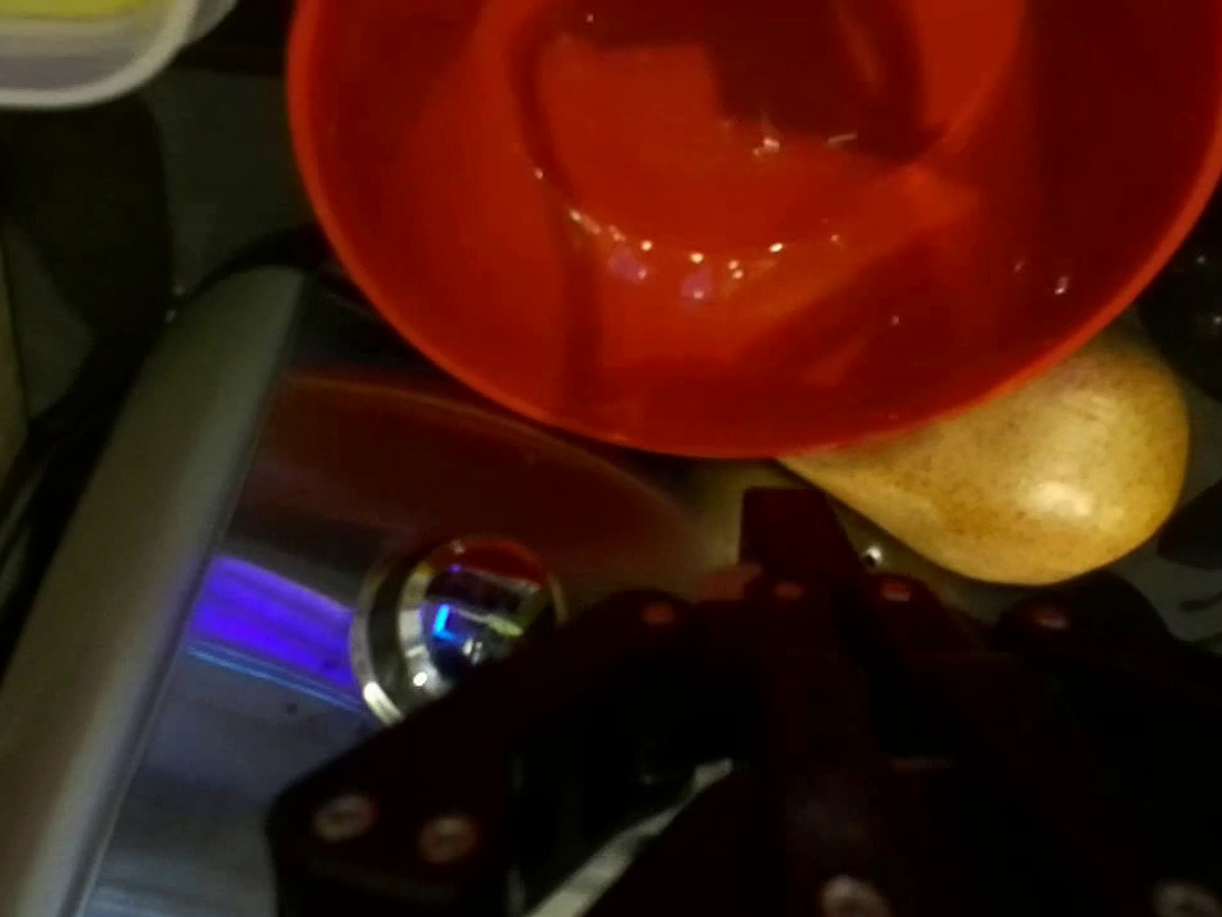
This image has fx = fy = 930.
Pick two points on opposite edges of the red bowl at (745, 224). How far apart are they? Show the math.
Real size: about 13.4 cm
Opposite edges: (326, 228), (1189, 228)
Apparent size = 1189 - 326 = 863 px
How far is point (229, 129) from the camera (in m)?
0.21
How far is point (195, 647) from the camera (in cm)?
15.2
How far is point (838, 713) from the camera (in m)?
0.10
